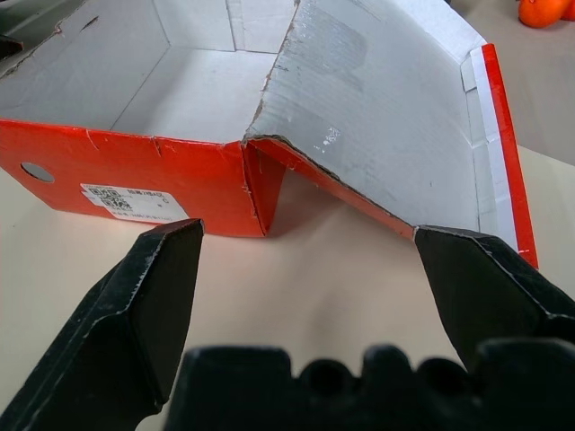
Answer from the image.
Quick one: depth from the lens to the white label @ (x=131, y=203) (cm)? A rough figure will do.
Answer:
20 cm
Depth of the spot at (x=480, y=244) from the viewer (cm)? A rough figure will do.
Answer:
7 cm
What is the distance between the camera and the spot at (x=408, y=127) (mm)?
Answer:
195 mm
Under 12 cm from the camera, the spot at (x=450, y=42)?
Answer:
no
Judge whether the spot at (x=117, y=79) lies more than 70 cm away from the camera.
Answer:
no
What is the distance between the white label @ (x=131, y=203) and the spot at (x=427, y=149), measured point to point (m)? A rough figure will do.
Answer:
0.17 m
